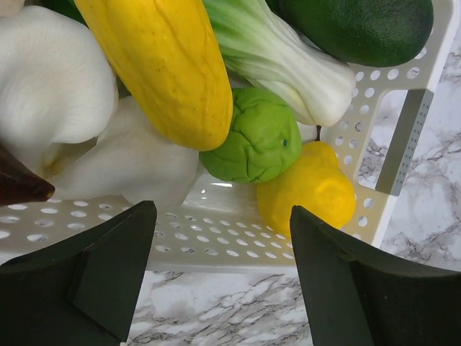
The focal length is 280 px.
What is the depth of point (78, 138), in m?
0.13
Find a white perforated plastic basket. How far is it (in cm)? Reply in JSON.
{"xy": [403, 138], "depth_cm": 20.9}
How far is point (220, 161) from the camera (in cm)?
17.7
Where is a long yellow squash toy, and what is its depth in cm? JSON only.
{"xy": [166, 65], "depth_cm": 11.3}
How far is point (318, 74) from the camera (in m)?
0.19
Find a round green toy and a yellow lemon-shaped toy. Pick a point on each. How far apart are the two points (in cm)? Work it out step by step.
Round green toy: pixel (252, 144), depth ~ 16.7 cm
Yellow lemon-shaped toy: pixel (306, 189), depth ~ 19.7 cm
Gap in the image plane ~ 4.8 cm
Depth gap = 19.7 - 16.7 = 3.0 cm
Straight-line distance = sqrt(gap in the image plane**2 + depth gap**2) = sqrt(4.8**2 + 3.0**2) = 5.7 cm
